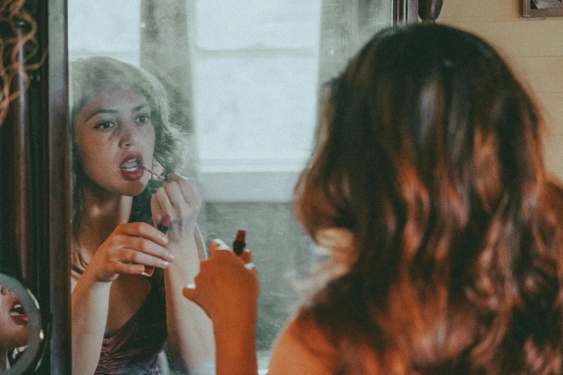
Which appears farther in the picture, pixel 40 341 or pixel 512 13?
pixel 512 13

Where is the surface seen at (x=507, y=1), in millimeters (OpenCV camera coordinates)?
(536, -441, 1345)

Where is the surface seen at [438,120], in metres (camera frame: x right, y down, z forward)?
(0.17, -0.07, 0.61)

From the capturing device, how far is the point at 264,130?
937mm

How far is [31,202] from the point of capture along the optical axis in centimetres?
76

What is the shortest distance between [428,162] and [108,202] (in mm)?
487

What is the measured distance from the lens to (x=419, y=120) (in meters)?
0.61

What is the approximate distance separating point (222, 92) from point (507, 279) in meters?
0.52

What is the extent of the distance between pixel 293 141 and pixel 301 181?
0.73 feet

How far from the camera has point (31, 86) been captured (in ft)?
2.50

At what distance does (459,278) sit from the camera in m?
0.62

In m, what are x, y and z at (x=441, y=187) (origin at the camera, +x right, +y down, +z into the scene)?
(0.17, 0.00, 0.61)

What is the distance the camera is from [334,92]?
2.24 feet

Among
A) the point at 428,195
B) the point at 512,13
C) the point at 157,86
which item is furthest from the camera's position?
the point at 512,13

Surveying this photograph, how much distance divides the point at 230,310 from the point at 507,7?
103 centimetres

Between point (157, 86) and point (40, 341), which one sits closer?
point (40, 341)

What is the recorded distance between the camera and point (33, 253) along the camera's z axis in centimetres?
76

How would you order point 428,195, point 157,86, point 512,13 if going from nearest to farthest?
point 428,195
point 157,86
point 512,13

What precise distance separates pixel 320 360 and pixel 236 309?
0.56ft

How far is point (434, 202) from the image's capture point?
61cm

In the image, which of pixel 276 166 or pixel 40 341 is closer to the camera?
pixel 40 341

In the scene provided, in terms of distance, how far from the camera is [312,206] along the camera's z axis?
674 mm

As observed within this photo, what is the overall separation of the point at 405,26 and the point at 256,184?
0.38 meters
